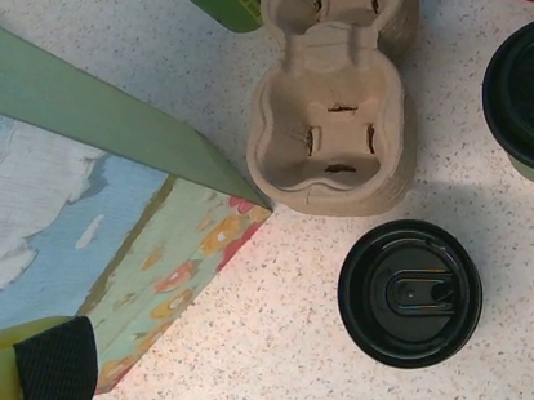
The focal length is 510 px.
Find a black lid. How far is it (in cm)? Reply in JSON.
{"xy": [409, 280], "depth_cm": 32.8}
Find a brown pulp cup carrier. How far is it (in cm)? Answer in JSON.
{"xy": [332, 145], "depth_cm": 36.2}
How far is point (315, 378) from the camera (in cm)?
37.3
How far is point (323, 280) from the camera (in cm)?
39.1
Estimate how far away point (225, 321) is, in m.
0.408
